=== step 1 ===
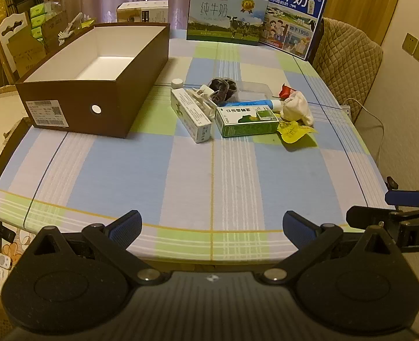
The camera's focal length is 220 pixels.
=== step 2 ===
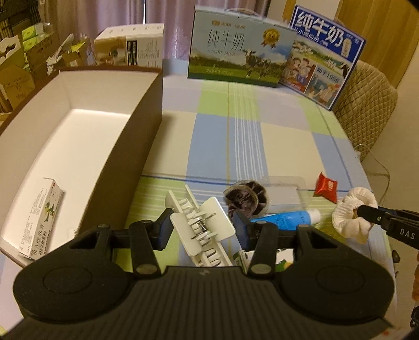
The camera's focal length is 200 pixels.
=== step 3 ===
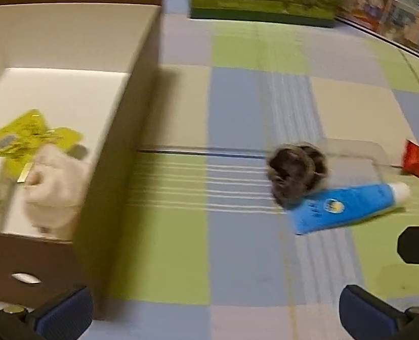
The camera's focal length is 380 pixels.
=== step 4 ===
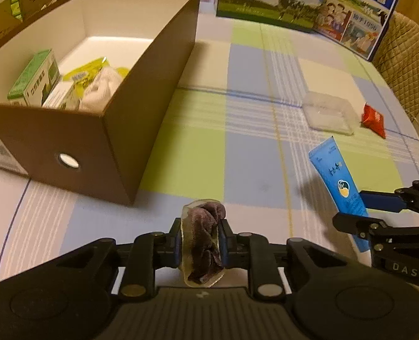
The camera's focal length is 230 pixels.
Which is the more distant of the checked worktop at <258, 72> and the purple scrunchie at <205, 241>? Of the checked worktop at <258, 72> and the purple scrunchie at <205, 241>, the one with the larger depth is the checked worktop.
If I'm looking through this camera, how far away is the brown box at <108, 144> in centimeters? The brown box at <108, 144> is at a depth of 13.3 cm.
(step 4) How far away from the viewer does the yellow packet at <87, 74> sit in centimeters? The camera sees the yellow packet at <87, 74> at a depth of 29.6 cm.
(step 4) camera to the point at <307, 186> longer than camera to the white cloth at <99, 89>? yes
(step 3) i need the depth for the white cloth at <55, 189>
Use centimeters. The range from the camera to the white cloth at <55, 189> is 27.8 cm.
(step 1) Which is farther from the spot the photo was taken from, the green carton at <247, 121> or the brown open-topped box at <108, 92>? Of the green carton at <247, 121> and the brown open-topped box at <108, 92>, the camera is farther from the green carton.
